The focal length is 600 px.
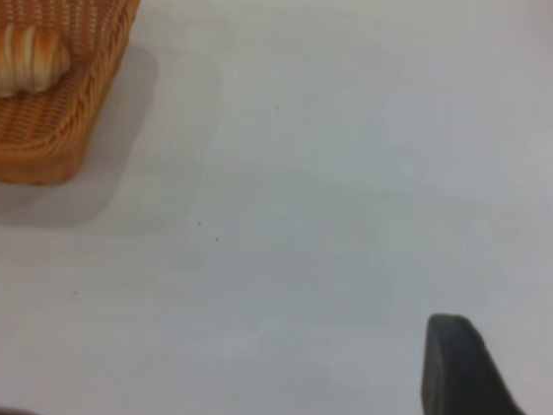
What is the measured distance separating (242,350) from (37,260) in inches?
6.60

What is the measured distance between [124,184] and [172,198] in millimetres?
41

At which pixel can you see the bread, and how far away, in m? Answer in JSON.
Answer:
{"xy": [16, 59], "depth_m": 0.493}

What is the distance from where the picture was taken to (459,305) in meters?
0.45

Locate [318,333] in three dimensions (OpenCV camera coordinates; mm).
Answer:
(31, 92, 435)

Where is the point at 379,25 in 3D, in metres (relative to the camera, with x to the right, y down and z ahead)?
(0.103, -0.184, 0.606)

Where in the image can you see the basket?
[45, 134]

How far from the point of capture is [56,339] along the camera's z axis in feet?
1.38

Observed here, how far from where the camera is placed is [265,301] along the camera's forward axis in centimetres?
44.6

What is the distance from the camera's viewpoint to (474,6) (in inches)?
24.78

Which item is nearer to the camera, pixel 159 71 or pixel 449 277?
pixel 449 277

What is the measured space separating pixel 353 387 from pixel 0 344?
9.64 inches

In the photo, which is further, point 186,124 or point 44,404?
point 186,124

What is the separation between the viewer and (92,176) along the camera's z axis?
49.2 cm

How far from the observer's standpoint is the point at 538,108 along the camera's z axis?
56.1 cm

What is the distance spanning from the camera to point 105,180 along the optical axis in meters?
0.49

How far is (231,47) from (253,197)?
17.1 cm

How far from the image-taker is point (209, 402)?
405 mm

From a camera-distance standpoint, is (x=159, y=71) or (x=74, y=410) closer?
(x=74, y=410)
